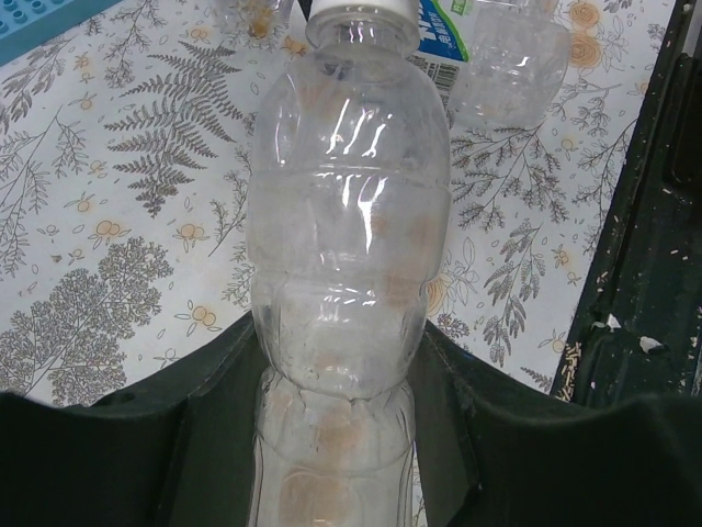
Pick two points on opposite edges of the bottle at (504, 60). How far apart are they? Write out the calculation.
Actual size ≈ 6.6 cm
Edge pixels: (469, 51), (562, 77)
Size in the image = √((562 − 469)² + (77 − 51)²) = 97 px
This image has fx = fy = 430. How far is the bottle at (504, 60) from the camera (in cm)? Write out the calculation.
Depth = focal length × actual size / size in the image = 430 × 6.6 / 97 = 29.3 cm
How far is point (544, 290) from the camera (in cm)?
30.0
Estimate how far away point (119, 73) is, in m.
0.343
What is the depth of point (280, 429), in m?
0.098
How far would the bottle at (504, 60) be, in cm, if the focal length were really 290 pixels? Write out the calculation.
Depth = focal length × actual size / size in the image = 290 × 6.6 / 97 = 19.7 cm
